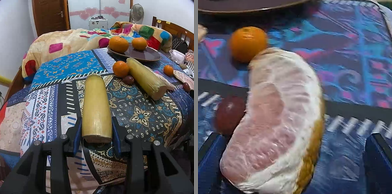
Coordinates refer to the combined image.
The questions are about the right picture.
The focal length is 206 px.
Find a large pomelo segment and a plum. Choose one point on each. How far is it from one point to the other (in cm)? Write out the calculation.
Large pomelo segment: pixel (277, 119), depth ≈ 10.7 cm
Plum: pixel (230, 117), depth ≈ 11.8 cm
Offset in the image plane ≈ 3.0 cm
Depth offset = 11.8 - 10.7 = 1.1 cm
Straight-line distance = √(offset in the image plane² + depth offset²) = √(3.0² + 1.1²) = 3.2 cm
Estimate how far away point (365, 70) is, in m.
0.172
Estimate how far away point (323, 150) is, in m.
0.121
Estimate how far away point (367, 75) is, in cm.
16.8
